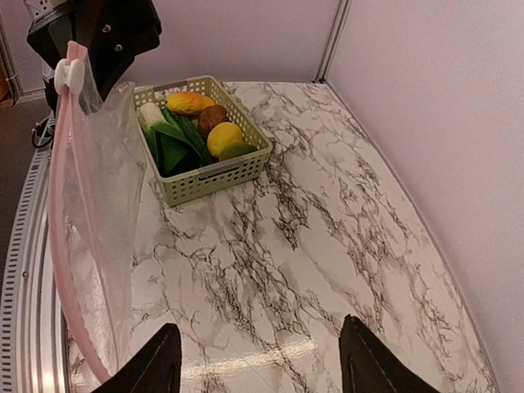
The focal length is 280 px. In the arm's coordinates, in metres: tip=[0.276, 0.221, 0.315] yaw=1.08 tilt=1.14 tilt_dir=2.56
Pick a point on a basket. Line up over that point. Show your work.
Basket: pixel (188, 186)
Going straight down, the gripper lands at: (216, 374)
Offset right in the picture ≈ -0.065 m
Offset up in the picture ≈ 0.286 m
Picture right, in the arm's axes = (cos(yaw), sin(yaw)) = (cos(1.08), sin(1.08)) = (0.471, 0.882)
Picture up, in the arm's axes = (-sin(yaw), cos(yaw)) = (-0.882, 0.471)
Move = offset right × picture right + offset up × picture up = -0.065 × (0.471, 0.882) + 0.286 × (-0.882, 0.471) = (-0.283, 0.077) m
New position = tip + move = (0.276, 0.221) + (-0.283, 0.077) = (-0.007, 0.298) m
Distance to move = √((-0.283)² + 0.077²) = 0.293 m
Lined up before the move (within 0.02 m)? 0.293 ≥ 0.02, so no
